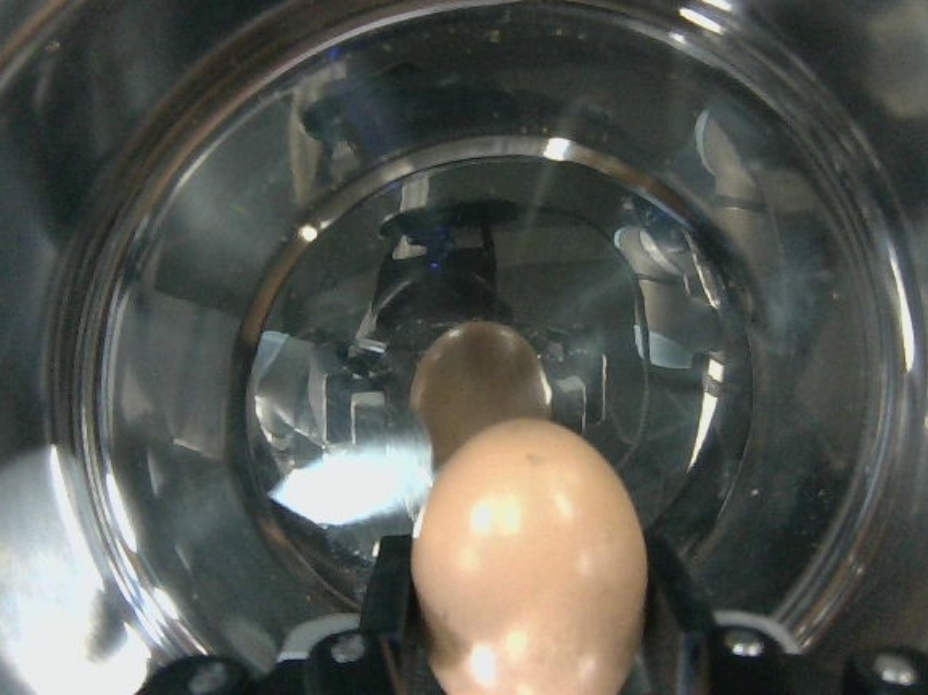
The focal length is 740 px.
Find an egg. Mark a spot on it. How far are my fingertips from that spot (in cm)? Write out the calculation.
Where the fingertips would meet: pixel (521, 578), depth ≈ 16.0 cm
Egg: pixel (529, 549), depth ≈ 12.9 cm
Ahead = object depth - fingertip depth = 12.9 - 16.0 = -3.1 cm
Right of the fingertips ≈ -0.1 cm
Down from the fingertips ≈ -1.7 cm
Total distance = sqrt(ahead^2 + right^2 + down^2) = sqrt((-3.1)^2 + (-0.1)^2 + (-1.7)^2) = 3.5 cm
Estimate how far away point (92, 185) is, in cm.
15.9
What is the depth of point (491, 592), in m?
0.127
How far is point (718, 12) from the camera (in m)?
0.172
